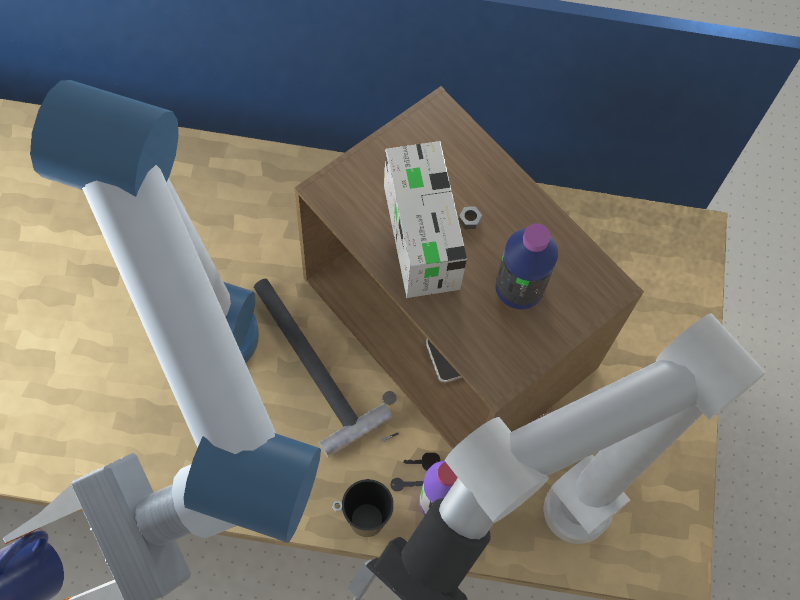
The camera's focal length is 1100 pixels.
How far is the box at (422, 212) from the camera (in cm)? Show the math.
True size: about 18.5 cm
Edge pixels: (409, 145), (439, 292)
Apparent size = sqrt((439 - 409)^2 + (292 - 145)^2) = 150 px
Distance = focal length * true size / apparent size = 1100 * 18.5 / 150 = 135.7 cm
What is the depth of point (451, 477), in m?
1.41
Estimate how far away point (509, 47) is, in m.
1.63
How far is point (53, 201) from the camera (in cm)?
173.5
